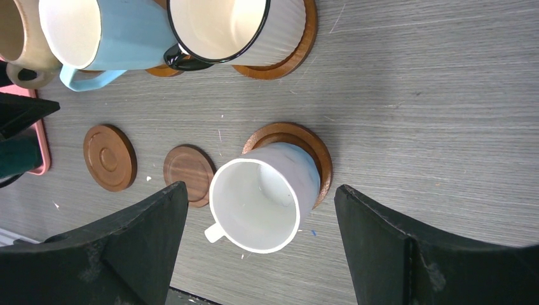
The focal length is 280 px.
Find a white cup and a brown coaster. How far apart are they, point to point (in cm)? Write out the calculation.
White cup: at (231, 32), depth ≈ 28.5 cm
Brown coaster: at (109, 152), depth ≈ 43.3 cm
Difference in the image plane ≈ 24.5 cm
Depth difference = 43.3 − 28.5 = 14.8 cm
Total distance = √(difference in the image plane² + depth difference²) = √(24.5² + 14.8²) = 28.6 cm
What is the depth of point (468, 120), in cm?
24.0
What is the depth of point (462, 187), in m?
0.25
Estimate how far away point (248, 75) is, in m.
0.30
